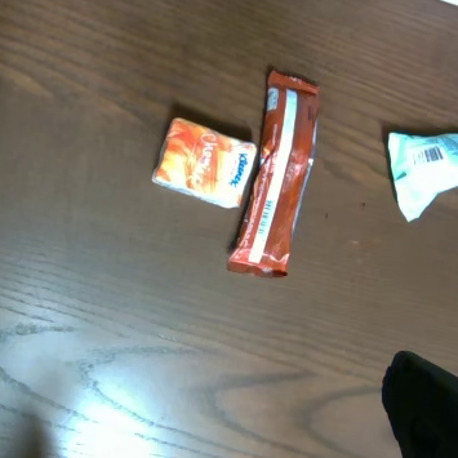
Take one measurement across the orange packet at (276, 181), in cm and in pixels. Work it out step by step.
True size ≈ 17.1 cm
Opposite edges: (257, 273), (299, 79)
Apparent size = √((299 − 257)² + (273 − 79)²) = 198 px
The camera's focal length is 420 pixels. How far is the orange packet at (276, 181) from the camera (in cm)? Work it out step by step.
Distance from the camera = focal length × true size ÷ apparent size = 420 × 17.1 ÷ 198 = 36.3 cm
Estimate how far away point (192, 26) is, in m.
0.356
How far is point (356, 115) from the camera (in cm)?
38.0
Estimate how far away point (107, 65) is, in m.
0.348
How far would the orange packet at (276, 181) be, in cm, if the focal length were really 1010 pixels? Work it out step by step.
Distance from the camera = focal length × true size ÷ apparent size = 1010 × 17.1 ÷ 198 = 87.2 cm
